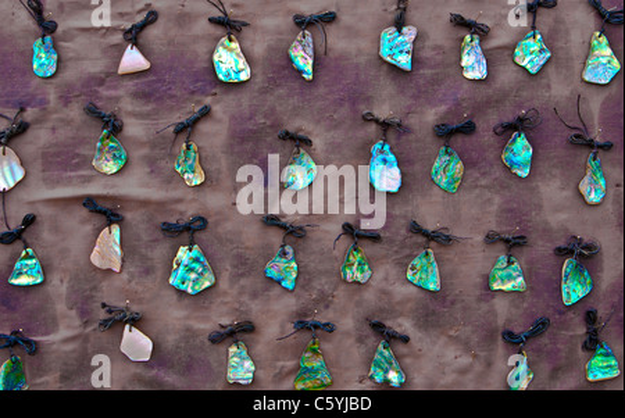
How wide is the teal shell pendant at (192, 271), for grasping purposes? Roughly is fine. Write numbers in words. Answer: forty-one millimetres
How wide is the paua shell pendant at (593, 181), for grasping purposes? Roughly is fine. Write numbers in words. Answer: twenty millimetres
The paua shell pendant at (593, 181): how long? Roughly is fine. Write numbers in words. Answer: forty-four millimetres
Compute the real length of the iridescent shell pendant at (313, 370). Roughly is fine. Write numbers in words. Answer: forty-three millimetres
